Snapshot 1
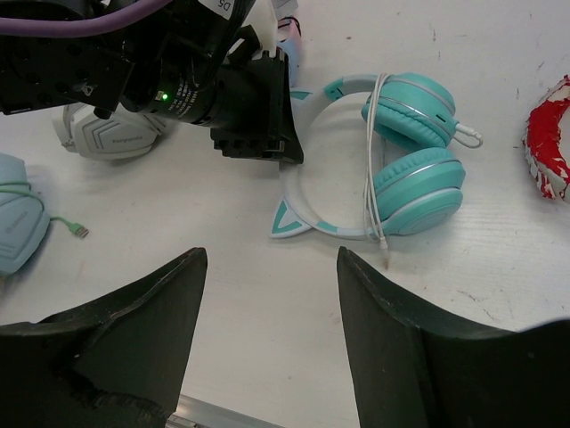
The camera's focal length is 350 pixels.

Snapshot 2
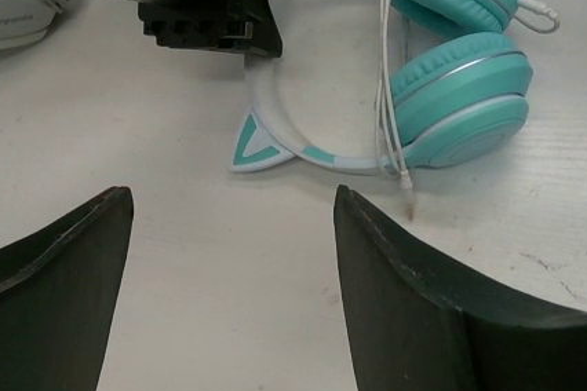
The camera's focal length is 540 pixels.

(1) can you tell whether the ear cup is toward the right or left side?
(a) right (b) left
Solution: (a) right
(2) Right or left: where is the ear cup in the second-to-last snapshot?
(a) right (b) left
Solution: (a) right
